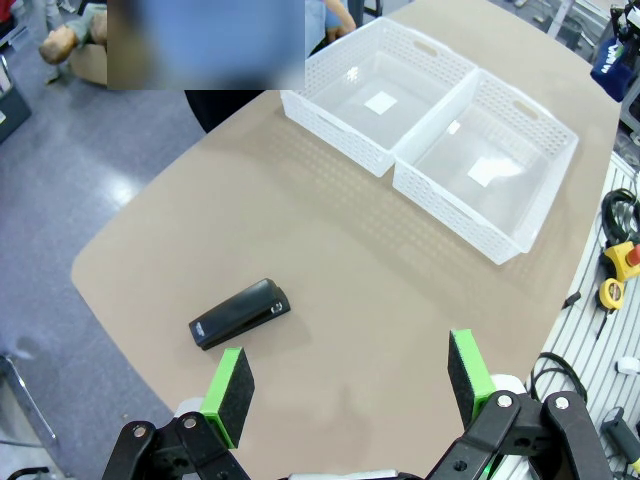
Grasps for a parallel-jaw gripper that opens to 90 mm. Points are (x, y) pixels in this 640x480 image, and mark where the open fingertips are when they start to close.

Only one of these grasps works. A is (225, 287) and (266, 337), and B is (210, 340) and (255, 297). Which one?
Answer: A

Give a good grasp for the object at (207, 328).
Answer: [[232, 288], [252, 339]]

